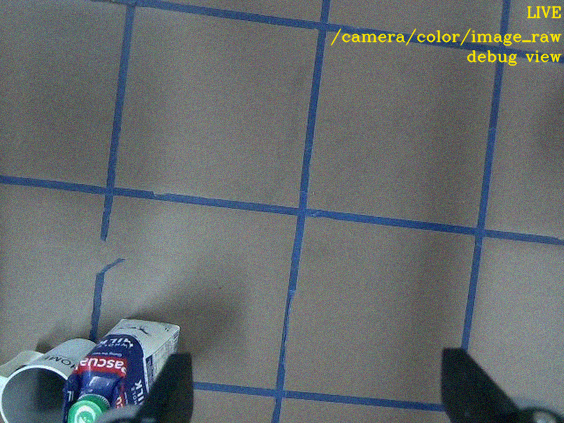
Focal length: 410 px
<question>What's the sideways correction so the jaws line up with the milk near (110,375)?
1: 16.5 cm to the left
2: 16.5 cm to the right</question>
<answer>1</answer>
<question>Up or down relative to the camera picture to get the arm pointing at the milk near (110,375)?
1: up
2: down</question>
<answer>2</answer>
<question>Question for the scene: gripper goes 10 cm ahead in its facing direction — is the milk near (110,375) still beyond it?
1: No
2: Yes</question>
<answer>2</answer>
